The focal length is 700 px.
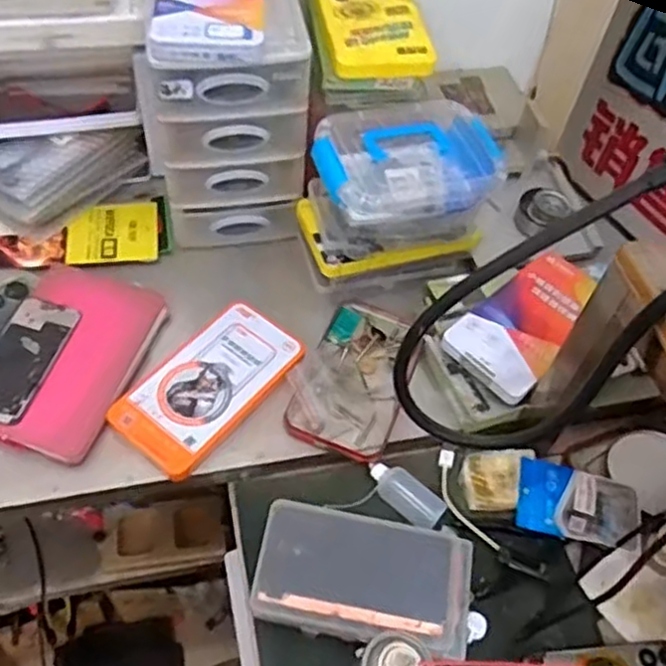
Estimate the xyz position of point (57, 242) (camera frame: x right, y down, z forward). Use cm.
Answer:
(-31.9, -10.5, 80.1)

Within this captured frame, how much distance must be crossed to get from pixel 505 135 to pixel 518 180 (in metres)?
0.06

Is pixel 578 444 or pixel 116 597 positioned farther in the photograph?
pixel 116 597

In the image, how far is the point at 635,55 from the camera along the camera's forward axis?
165.0 cm

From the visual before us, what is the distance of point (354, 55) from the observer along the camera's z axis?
711mm

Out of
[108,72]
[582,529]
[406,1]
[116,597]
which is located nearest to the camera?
[582,529]

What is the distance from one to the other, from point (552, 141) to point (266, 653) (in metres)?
0.81

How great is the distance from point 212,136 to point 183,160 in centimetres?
4.6

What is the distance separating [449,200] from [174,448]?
1.189 feet

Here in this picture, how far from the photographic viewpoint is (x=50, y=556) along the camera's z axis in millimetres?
871

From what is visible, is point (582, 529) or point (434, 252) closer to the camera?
point (582, 529)

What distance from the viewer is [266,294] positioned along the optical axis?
81.0 centimetres

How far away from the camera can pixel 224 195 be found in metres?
0.78

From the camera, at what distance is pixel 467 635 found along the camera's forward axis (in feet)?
2.03

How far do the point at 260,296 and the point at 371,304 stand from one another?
0.423 ft

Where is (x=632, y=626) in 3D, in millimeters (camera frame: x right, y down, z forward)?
(275, 269, 660)

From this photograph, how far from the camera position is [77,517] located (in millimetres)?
889

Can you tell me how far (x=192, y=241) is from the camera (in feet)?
2.70

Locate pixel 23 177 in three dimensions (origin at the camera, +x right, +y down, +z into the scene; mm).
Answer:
(-350, -176, 780)

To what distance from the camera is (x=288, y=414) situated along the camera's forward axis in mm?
705

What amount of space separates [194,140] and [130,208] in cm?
18.8

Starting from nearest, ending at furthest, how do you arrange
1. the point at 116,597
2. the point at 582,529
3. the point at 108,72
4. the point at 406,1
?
the point at 582,529 → the point at 406,1 → the point at 108,72 → the point at 116,597

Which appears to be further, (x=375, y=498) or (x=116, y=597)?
(x=116, y=597)
